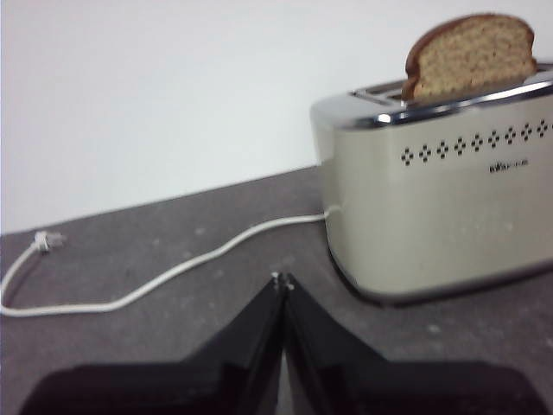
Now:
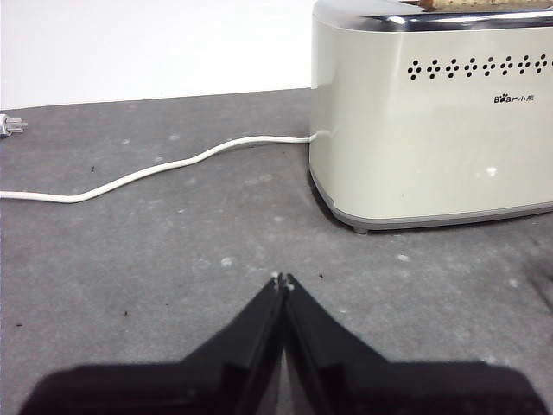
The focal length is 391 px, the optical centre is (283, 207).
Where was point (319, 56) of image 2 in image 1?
[321, 150]
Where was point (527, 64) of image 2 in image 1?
[513, 135]
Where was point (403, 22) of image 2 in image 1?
[390, 119]
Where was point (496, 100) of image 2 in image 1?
[491, 170]
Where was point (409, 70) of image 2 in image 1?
[403, 157]
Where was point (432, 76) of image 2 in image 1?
[425, 159]
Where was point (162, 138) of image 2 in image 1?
[189, 234]
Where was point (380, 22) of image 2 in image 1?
[370, 123]
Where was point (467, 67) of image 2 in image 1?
[456, 147]
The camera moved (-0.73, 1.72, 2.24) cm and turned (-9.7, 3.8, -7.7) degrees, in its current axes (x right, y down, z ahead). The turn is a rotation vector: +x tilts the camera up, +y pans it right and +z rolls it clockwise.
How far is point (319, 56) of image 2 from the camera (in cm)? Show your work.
Same point in image 1: (321, 150)
Lens distortion: small
Without the rotation = (321, 150) rotated by (9.7, -3.8, 7.7) degrees = (308, 85)
Parallax in y = 85 - 56 = 29 px
Pixels from centre = 85 - 207 = -122 px
Depth = (focal length * move down - pixels from centre * move ahead) / parallax = (391 * 1.72 - (-122) * 2.24) / 29 = (672.52 - (-273.28)) / 29 = 945.8 / 29 = 32.6 cm
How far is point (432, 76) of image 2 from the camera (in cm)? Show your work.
Same point in image 1: (425, 159)
Lens distortion: small
Without the rotation = (425, 159) rotated by (9.7, -3.8, 7.7) degrees = (410, 110)
Parallax in y = 110 - 76 = 34 px
Pixels from centre = 110 - 207 = -97 px
Depth = (focal length * move down - pixels from centre * move ahead) / parallax = (391 * 1.72 - (-97) * 2.24) / 34 = (672.52 - (-217.28)) / 34 = 889.8 / 34 = 26.2 cm
